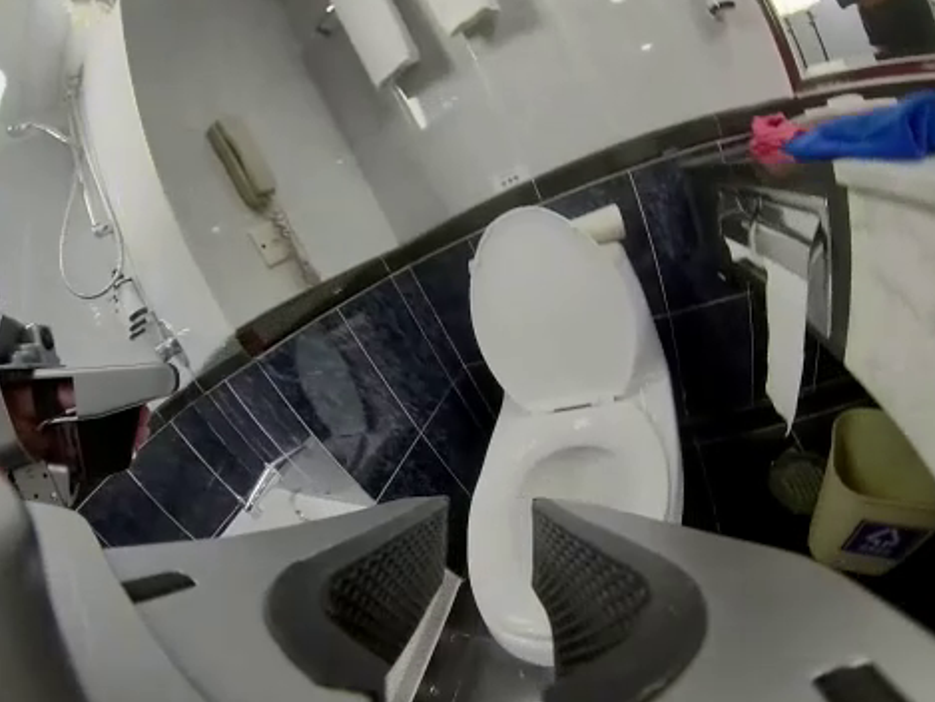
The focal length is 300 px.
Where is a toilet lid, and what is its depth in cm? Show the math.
Location: (555, 316)
Edges: (531, 208), (572, 405)
Span in the image = sqrt((572 - 531)^2 + (405 - 208)^2) = 201 px
Actual span: about 43.0 cm
Distance = focal length * actual span / span in the image = 300 * 43.0 / 201 = 64.2 cm
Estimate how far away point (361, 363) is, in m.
0.689
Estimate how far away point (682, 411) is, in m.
0.915
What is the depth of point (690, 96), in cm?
48.9
